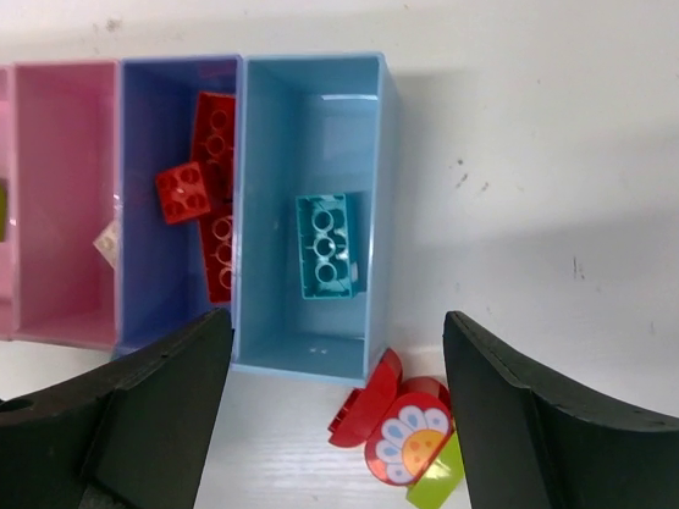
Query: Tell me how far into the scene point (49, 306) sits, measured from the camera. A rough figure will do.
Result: 12 inches.
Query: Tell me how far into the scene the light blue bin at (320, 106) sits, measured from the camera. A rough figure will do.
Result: 12 inches.
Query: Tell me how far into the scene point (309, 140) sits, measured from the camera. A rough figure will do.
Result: 12 inches.
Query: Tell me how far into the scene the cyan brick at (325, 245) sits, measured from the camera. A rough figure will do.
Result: 12 inches.
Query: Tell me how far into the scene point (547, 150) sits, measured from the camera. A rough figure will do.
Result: 11 inches.
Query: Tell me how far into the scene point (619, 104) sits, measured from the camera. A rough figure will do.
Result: 11 inches.
